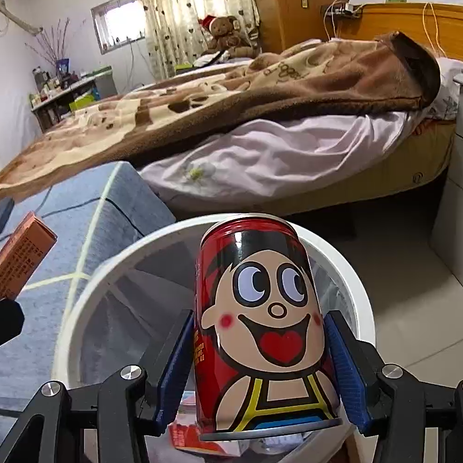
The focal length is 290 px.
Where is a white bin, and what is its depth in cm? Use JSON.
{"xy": [131, 300], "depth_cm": 25.4}
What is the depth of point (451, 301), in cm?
67.2
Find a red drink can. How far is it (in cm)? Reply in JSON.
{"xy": [265, 379], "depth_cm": 7.6}
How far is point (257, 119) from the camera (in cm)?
57.5
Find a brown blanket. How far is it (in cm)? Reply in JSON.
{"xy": [388, 73], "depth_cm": 57.2}
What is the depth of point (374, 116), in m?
0.56
